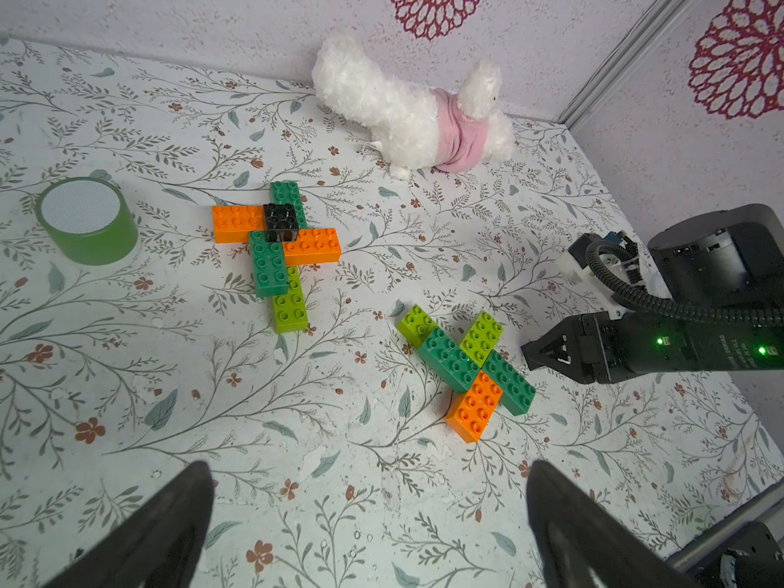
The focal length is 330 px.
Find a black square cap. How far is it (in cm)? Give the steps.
Position in the image: (279, 221)
Opposite edges: (280, 204), (283, 241)
Span in pixels = sqrt((283 - 280)^2 + (241 - 204)^2) = 37 px
True span ≈ 3.7 cm
Depth = focal length * true span / span in pixels = 330 * 3.7 / 37 = 33.0 cm
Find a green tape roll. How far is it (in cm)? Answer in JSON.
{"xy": [85, 224], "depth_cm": 27.1}
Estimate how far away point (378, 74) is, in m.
0.404
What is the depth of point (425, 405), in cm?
36.0
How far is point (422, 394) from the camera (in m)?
0.364
